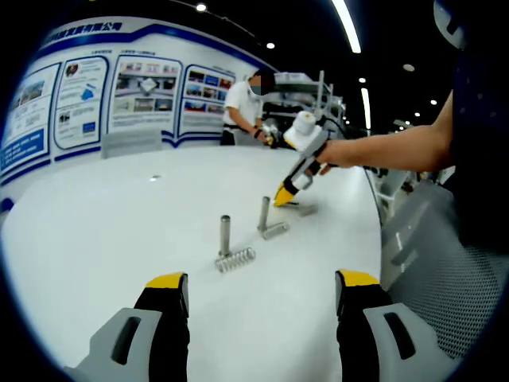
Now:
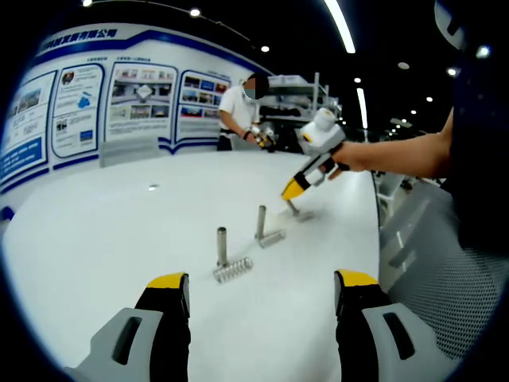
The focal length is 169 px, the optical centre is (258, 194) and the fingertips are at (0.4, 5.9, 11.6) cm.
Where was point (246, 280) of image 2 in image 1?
[248, 271]
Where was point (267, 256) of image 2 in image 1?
[270, 248]
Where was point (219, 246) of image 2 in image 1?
[221, 235]
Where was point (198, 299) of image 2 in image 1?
[199, 291]
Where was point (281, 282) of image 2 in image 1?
[284, 274]
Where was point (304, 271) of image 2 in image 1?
[306, 264]
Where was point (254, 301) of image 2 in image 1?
[256, 292]
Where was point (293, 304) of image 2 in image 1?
[295, 297]
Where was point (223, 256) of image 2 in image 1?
[225, 246]
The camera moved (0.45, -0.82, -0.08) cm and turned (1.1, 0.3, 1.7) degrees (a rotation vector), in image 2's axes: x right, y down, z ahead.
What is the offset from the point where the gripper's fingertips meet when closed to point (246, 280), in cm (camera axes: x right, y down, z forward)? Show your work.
Match in image 1: (248, 271)
Lens distortion: small
Corrected for the turn = (248, 271) rotated by (-1.1, -0.3, -1.7) degrees = (249, 275)
Parallax in y = 275 - 280 = -5 px, too small to triangulate
Estimated depth ≈ 19.2 cm
Right of the camera ≈ -1.6 cm
Down from the camera ≈ 10.6 cm
Offset = (right, down, depth) - fingertips = (-1.6, 10.6, 19.2) - (0.4, 5.9, 11.6) = (-2.0, 4.7, 7.6) cm
Would the fingertips close on that exact spot? no
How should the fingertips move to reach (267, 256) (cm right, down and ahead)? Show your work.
Match in image 1: (270, 248)
Lens distortion: small
Corrected for the turn = (270, 248) rotated by (-1.1, -0.3, -1.7) degrees = (271, 251)
Parallax in y = 251 - 256 = -5 px, too small to triangulate
Estimated depth ≈ 23.8 cm
Right of the camera ≈ 1.3 cm
Down from the camera ≈ 9.1 cm
Offset = (right, down, depth) - fingertips = (1.3, 9.1, 23.8) - (0.4, 5.9, 11.6) = (0.9, 3.2, 12.2) cm
Would the fingertips close on that exact spot? no
